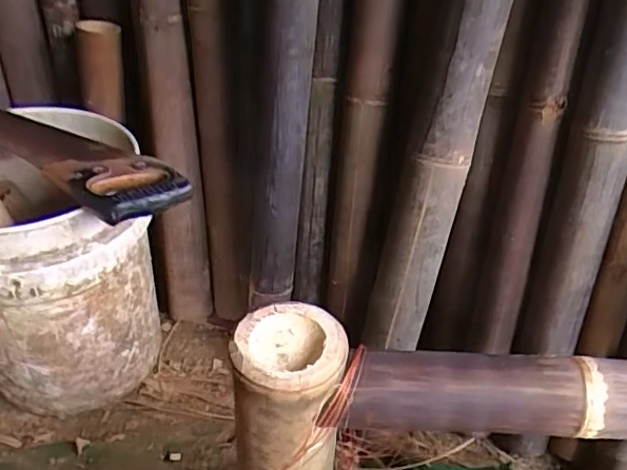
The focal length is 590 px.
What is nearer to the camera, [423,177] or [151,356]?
[423,177]

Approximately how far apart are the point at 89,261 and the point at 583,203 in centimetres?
60.6

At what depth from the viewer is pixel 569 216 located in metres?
0.73

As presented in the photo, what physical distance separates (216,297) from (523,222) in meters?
0.53

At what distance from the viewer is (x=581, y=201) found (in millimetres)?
714

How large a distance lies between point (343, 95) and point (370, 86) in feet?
0.15

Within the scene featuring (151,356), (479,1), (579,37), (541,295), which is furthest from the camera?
(151,356)

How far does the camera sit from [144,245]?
32.90 inches

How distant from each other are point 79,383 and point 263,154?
0.42 metres

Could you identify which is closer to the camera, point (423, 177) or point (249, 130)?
point (423, 177)

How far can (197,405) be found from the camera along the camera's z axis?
0.92 meters

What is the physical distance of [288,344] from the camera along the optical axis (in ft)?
1.38

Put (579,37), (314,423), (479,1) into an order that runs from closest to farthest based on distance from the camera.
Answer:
(314,423)
(479,1)
(579,37)

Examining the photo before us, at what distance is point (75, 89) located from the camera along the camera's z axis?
3.298ft

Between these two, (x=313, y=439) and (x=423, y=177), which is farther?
(x=423, y=177)

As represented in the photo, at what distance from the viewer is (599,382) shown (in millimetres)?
417

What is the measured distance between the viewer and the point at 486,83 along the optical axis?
690mm

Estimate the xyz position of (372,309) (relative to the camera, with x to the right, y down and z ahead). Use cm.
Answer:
(8.1, 10.2, 80.1)

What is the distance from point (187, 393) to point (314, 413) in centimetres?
58.2

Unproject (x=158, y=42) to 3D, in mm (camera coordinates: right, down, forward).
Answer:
(-221, -275, 883)

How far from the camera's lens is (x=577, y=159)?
2.310 ft

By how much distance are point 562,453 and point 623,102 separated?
1.704 feet

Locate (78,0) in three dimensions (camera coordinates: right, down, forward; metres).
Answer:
(-0.353, -0.352, 0.938)
